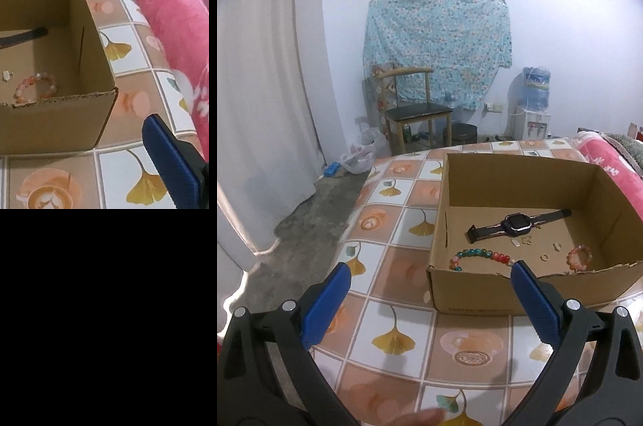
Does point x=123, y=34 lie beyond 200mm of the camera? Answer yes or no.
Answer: yes
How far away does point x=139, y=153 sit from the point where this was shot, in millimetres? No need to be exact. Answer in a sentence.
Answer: The distance from the camera to point x=139, y=153 is 268mm.
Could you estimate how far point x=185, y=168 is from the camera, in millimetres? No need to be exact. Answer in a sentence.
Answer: Point x=185, y=168 has a depth from the camera of 84mm.
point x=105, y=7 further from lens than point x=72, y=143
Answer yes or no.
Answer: yes
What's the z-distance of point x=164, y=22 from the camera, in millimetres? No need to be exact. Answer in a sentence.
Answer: Point x=164, y=22 is at a depth of 414mm.
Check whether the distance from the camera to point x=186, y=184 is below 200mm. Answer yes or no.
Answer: yes
